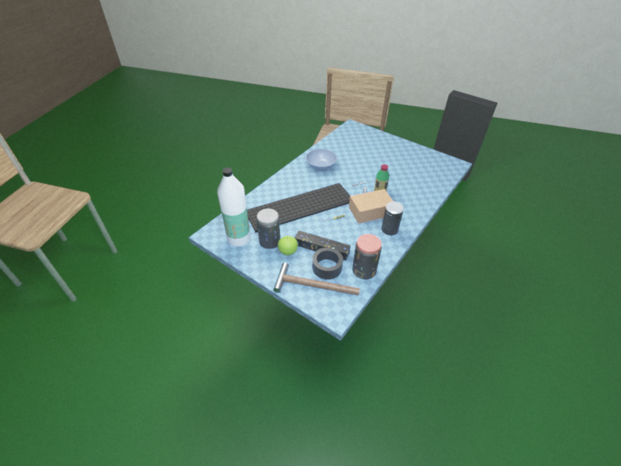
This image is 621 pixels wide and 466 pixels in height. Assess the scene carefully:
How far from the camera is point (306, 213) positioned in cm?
151.7

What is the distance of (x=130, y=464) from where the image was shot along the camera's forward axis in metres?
1.595

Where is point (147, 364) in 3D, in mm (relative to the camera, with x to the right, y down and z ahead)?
(-817, 658, 1901)

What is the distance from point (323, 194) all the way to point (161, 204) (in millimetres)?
1613

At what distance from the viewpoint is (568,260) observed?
2.421 meters

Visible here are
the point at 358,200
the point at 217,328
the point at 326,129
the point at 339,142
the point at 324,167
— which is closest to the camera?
the point at 358,200

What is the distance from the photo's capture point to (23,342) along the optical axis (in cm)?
197.8

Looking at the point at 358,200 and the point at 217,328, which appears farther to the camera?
the point at 217,328

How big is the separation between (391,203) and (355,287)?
14.16 inches

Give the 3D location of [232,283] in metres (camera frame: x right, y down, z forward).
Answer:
(-0.464, 0.298, 2.262)

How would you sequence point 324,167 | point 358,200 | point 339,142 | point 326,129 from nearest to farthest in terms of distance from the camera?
1. point 358,200
2. point 324,167
3. point 339,142
4. point 326,129

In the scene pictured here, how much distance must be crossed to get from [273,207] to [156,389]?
106.9 centimetres

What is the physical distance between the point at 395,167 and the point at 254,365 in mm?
1187

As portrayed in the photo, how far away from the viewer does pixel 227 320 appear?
2.084m

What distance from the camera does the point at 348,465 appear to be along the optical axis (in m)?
1.601

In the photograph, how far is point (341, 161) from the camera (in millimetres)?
1793

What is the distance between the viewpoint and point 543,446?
166.3cm

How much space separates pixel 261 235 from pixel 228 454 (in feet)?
3.251

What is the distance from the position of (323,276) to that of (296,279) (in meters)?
0.092

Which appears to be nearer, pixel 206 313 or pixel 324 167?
pixel 324 167

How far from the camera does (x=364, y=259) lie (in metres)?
1.226

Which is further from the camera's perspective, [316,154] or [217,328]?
[217,328]

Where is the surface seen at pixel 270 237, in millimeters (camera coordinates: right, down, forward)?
(-142, 15, 1347)
